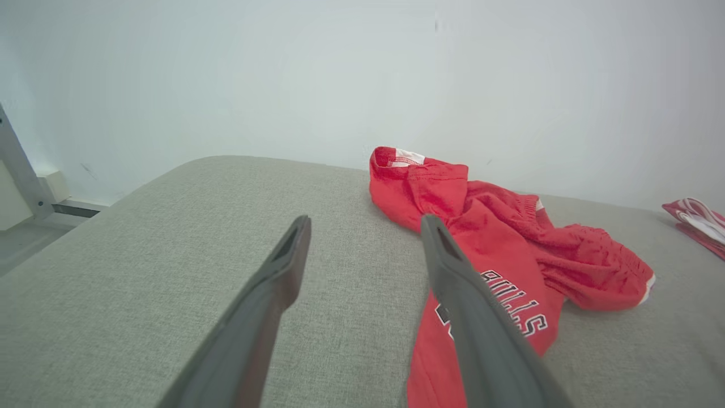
Pixel (108, 358) has a depth from the camera of 7 inches.
Along the camera's viewing axis, the garment at pixel (504, 255) is 9 inches out.
In the real scene, pixel (66, 208) and the garment at pixel (504, 255) are separated by 42 inches, point to point.
